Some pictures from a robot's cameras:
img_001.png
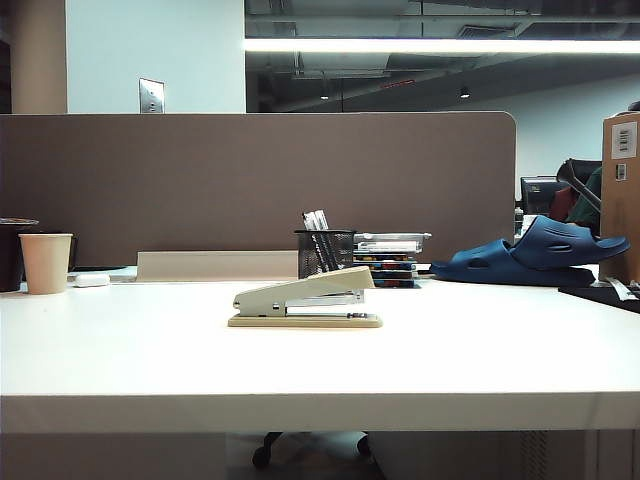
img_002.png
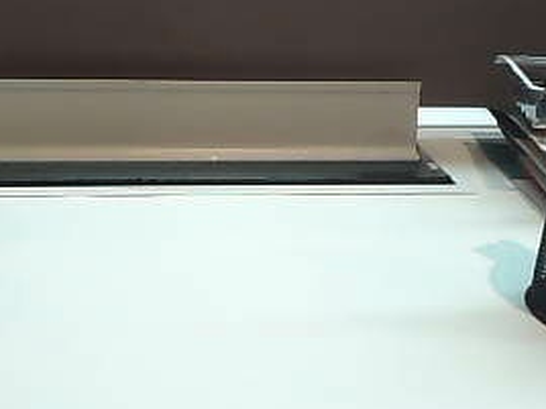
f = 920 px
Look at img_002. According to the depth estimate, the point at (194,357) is 47.3 centimetres from the camera.
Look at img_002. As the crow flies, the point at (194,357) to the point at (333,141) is 34.3 centimetres.
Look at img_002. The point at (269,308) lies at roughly 52.2 centimetres from the camera.
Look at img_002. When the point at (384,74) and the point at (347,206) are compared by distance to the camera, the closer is the point at (347,206).
